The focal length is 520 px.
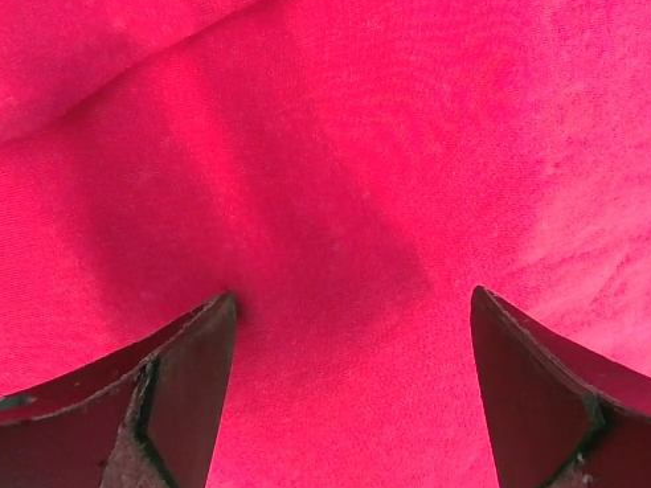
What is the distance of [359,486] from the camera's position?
0.184 metres

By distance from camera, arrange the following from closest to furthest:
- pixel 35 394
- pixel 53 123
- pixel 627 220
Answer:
pixel 35 394 < pixel 53 123 < pixel 627 220

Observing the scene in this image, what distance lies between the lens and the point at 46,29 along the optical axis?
0.402ft

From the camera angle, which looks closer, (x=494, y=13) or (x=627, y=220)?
(x=494, y=13)

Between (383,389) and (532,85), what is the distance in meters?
0.105

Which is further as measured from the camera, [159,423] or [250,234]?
[250,234]

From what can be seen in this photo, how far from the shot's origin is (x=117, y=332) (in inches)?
6.01

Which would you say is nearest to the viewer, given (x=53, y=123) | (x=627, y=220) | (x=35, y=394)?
(x=35, y=394)

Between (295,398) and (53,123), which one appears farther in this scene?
(295,398)

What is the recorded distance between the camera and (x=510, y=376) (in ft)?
0.357

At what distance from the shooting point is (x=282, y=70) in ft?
0.439

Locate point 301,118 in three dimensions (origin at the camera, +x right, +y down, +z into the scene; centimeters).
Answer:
(-0.6, -3.4, 13.9)

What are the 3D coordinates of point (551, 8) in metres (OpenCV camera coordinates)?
(0.062, -0.064, 0.136)

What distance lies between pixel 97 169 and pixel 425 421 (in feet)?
0.428

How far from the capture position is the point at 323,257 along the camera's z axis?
15.3cm

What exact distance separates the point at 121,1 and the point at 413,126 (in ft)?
0.258

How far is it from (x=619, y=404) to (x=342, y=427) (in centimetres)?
11.9

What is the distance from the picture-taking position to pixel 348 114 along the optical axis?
0.140 metres

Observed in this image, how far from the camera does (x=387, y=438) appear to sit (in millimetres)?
179

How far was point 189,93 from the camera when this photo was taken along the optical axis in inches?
5.24

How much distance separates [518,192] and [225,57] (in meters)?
0.092

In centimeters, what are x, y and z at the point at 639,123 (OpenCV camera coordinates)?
(9.6, -3.7, 15.1)

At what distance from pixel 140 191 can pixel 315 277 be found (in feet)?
0.177
